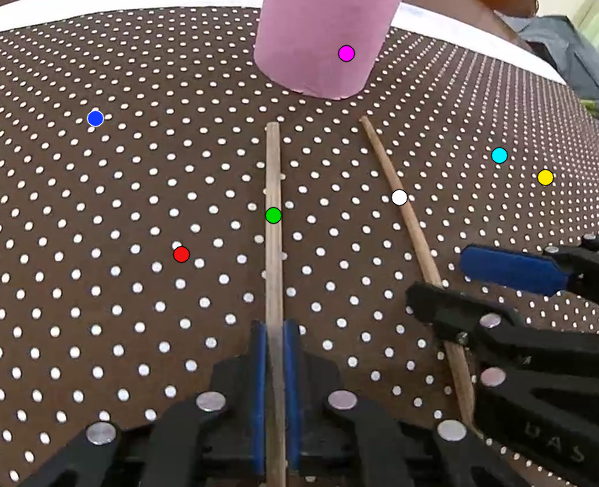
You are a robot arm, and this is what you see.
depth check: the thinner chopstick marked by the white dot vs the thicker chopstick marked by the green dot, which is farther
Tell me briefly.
The thinner chopstick, I'd say.

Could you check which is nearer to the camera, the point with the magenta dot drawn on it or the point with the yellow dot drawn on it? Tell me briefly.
The point with the magenta dot drawn on it is the nearer one.

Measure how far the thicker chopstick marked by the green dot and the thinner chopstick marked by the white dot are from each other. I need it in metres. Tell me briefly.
~0.074 metres

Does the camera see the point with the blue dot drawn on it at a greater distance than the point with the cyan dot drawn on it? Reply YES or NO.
NO

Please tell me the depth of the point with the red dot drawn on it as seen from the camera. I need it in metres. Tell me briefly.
Estimated at 0.143 metres.

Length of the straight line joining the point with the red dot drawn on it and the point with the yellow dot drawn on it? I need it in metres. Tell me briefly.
Looks like 0.296 metres.

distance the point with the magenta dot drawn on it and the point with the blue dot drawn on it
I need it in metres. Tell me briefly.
It comes to 0.153 metres.

